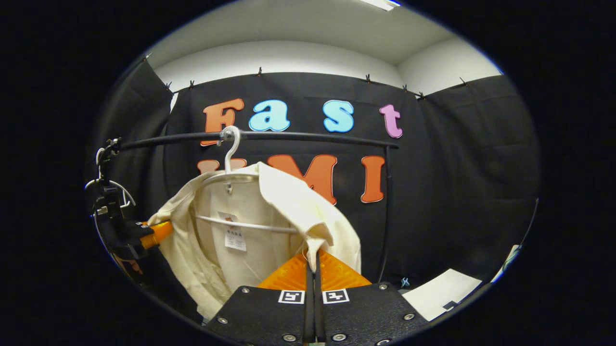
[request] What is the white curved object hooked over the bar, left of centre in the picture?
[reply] A clothes hanger
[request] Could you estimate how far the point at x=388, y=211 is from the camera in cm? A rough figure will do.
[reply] 44 cm
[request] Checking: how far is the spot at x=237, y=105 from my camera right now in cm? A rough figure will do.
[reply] 83 cm
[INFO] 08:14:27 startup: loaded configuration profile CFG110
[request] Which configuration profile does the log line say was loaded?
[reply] The log line says profile CFG110 was loaded.
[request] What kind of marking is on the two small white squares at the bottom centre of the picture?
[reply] Black-and-white square marker patterns
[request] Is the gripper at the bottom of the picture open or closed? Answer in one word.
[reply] Closed
